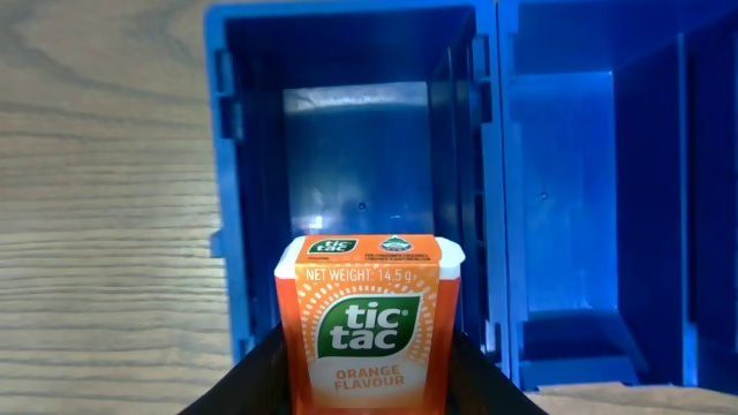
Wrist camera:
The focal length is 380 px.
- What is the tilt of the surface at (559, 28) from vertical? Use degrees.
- around 1 degree
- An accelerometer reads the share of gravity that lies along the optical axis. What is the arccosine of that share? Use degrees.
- around 3 degrees
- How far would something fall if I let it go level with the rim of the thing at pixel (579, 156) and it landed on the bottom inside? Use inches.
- around 3.1 inches
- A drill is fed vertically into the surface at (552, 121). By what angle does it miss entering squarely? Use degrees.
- around 2 degrees
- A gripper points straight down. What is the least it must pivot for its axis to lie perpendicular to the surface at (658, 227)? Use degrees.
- around 89 degrees
